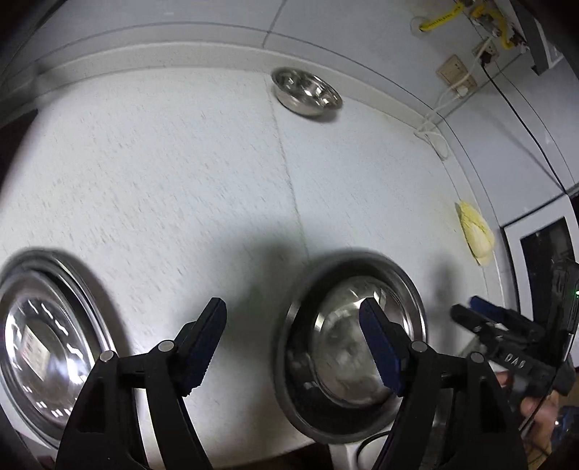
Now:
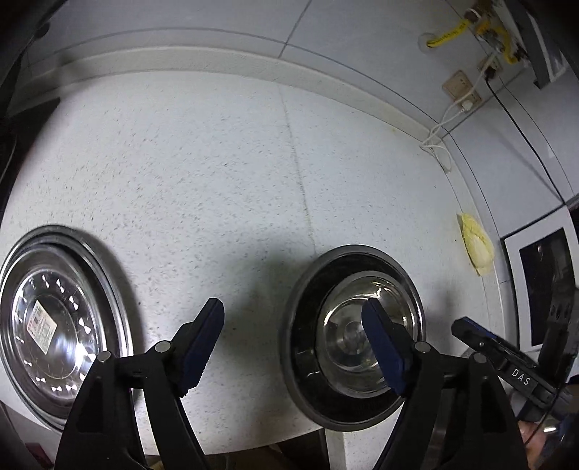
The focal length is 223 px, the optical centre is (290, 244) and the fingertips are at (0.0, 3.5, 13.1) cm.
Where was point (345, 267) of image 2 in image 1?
[339, 272]
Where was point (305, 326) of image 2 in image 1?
[299, 334]
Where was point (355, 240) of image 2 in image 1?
[349, 240]
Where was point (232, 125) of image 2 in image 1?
[213, 121]
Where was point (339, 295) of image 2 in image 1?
[334, 300]
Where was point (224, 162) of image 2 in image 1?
[205, 163]
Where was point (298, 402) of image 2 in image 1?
[289, 415]
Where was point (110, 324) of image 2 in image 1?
[97, 348]
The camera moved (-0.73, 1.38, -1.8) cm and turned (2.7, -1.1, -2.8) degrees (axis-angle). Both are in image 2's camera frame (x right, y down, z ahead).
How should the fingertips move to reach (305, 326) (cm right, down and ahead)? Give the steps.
In image 1: (299, 334)
Lens distortion: too large to triangulate
Depth ≈ 16.7 cm
Right of the camera ≈ 1.2 cm
Down from the camera ≈ 6.5 cm
From the fingertips = (right, down, depth) - fingertips = (1.2, 6.5, 16.7) - (0.0, 3.5, 13.1) = (1.2, 3.0, 3.6) cm
Would the fingertips close on that exact spot? no
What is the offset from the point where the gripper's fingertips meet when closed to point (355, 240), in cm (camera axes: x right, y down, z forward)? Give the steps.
In image 1: (349, 240)
Lens distortion: too large to triangulate
Depth ≈ 27.7 cm
Right of the camera ≈ 8.3 cm
Down from the camera ≈ -0.4 cm
From the fingertips = (right, down, depth) - fingertips = (8.3, -0.4, 27.7) - (0.0, 3.5, 13.1) = (8.3, -3.9, 14.6) cm
Would the fingertips close on that exact spot? no
